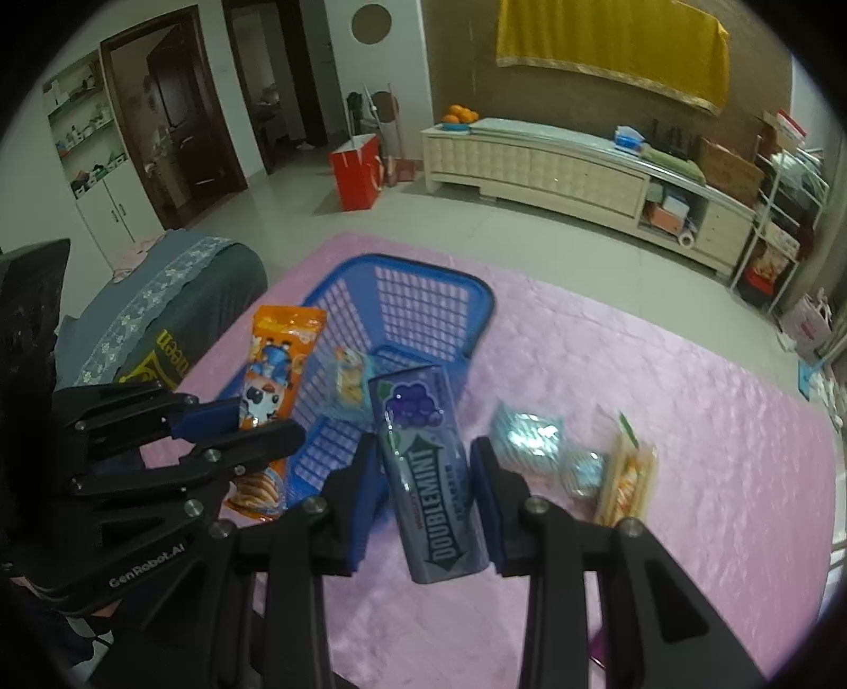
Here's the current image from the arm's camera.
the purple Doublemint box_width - 3 centimeters
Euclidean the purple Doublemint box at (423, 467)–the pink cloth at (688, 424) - 39 centimeters
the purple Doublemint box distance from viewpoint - 10 centimeters
